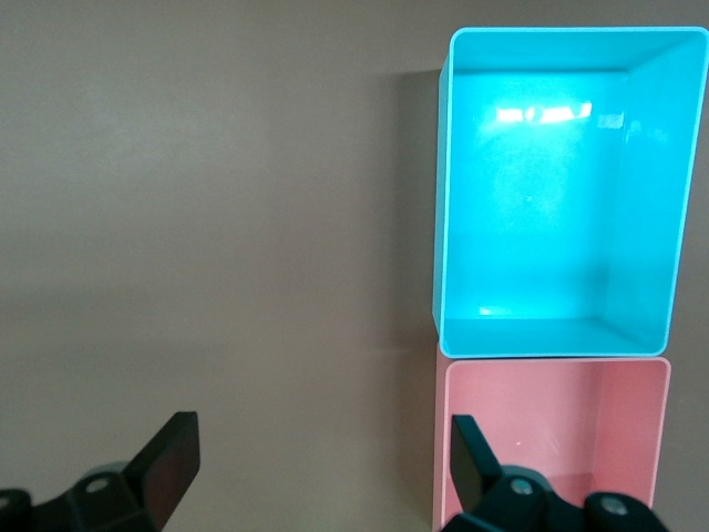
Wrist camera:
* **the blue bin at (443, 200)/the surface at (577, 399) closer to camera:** the blue bin at (443, 200)
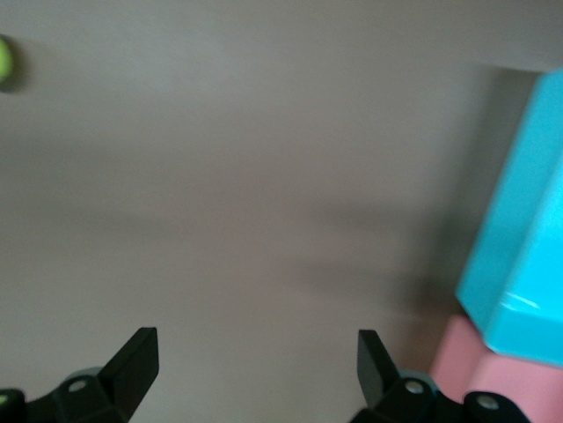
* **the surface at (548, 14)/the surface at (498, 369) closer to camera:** the surface at (548, 14)
